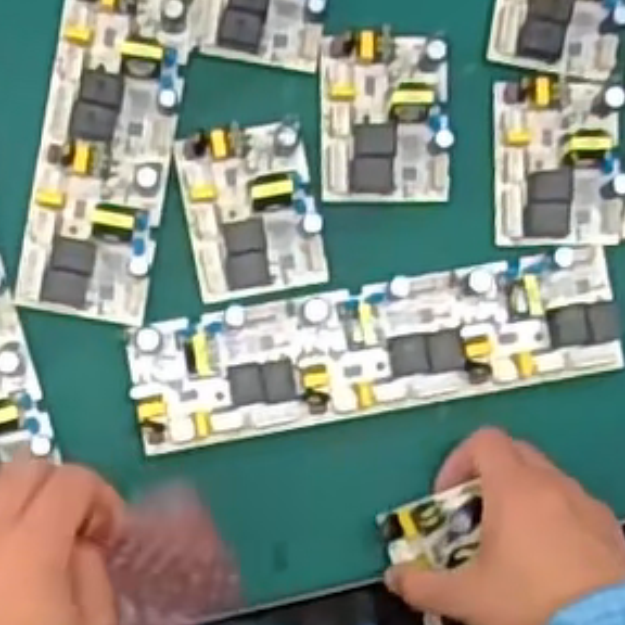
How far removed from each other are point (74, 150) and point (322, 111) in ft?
0.401

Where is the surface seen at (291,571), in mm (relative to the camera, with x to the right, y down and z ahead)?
(-10, 127, 626)

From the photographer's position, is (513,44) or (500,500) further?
(513,44)

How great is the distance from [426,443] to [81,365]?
0.174 meters

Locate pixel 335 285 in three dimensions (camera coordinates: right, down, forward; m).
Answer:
(0.011, -0.013, 0.639)

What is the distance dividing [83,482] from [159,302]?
12.8 centimetres

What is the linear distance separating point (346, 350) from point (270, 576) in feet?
0.384

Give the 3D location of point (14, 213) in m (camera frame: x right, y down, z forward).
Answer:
(-0.145, -0.048, 0.634)

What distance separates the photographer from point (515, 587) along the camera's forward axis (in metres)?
0.550

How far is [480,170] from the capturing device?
25.76 inches

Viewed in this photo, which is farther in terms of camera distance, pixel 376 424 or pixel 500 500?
pixel 376 424

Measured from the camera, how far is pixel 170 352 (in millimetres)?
630

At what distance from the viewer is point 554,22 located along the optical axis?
65.1cm

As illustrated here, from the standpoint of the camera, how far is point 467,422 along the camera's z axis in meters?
0.645

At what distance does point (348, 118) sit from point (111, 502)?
0.747ft

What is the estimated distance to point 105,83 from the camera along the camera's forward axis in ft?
2.073

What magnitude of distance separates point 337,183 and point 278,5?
93 millimetres

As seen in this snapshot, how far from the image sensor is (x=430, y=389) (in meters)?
0.639

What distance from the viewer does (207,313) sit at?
24.73 inches

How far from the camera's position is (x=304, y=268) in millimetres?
638
